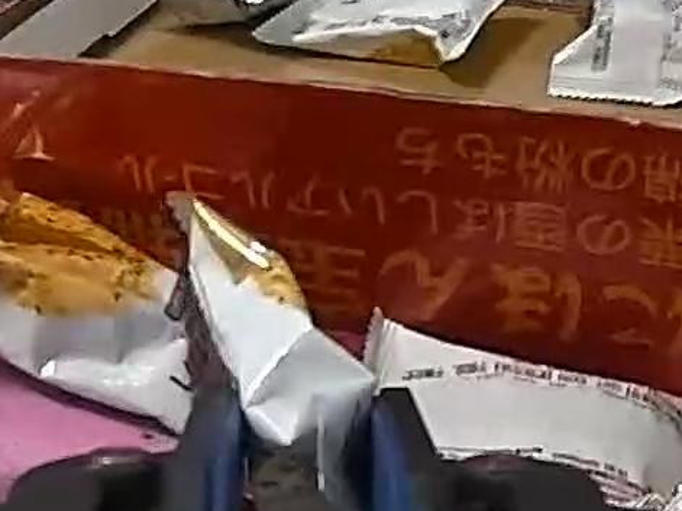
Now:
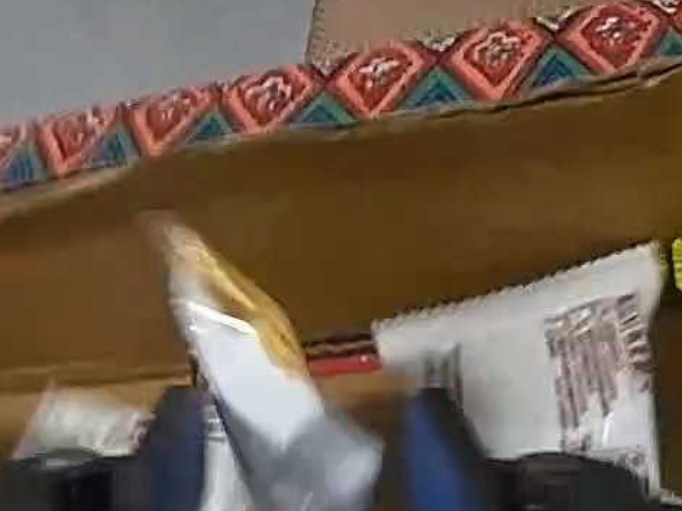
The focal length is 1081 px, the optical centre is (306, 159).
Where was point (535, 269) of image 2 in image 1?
out of view
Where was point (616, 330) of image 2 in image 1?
out of view
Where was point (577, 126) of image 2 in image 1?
out of view
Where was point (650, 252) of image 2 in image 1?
out of view
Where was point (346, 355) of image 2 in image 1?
out of view
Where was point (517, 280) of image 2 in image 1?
out of view
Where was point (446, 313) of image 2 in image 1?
out of view
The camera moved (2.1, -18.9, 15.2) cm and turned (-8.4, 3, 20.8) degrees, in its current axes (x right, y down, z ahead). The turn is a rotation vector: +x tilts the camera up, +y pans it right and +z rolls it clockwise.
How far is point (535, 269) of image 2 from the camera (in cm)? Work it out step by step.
Match in image 1: out of view, so can't triangulate
Depth by eye ≈ 22.3 cm
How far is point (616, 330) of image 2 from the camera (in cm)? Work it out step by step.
Match in image 1: out of view, so can't triangulate
Depth by eye ≈ 20.5 cm
